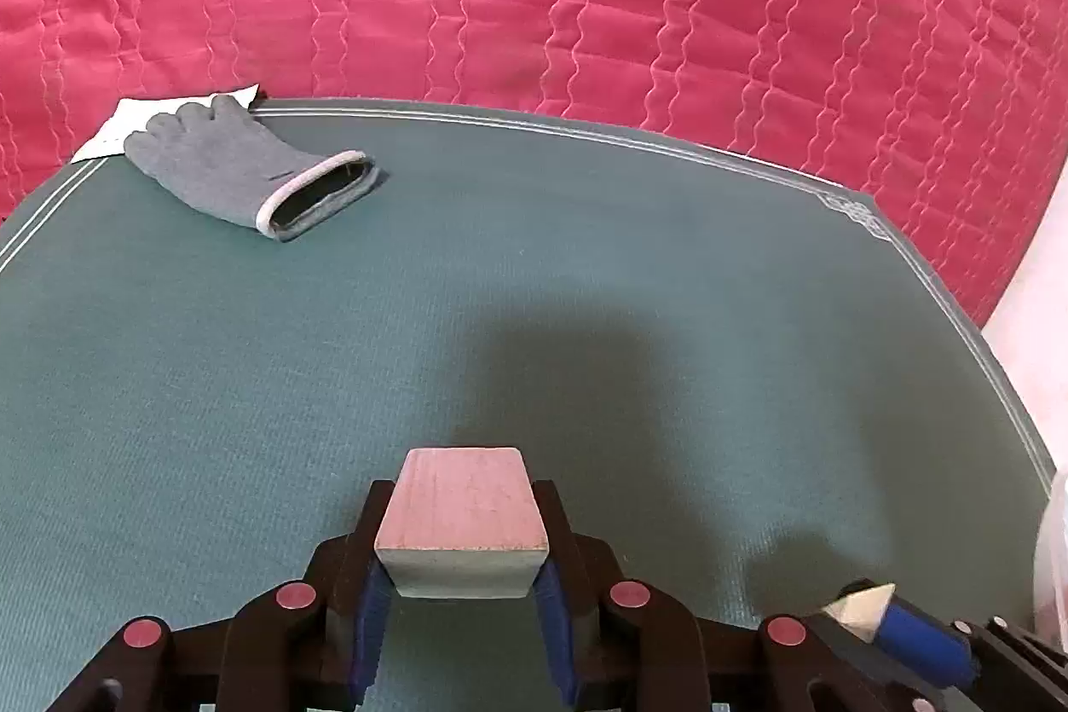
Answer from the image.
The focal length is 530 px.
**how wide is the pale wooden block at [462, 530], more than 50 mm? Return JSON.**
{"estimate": false}

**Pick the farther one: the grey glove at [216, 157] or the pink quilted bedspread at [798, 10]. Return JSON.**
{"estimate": "pink quilted bedspread"}

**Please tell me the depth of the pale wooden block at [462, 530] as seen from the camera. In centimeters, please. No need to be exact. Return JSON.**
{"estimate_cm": 10}

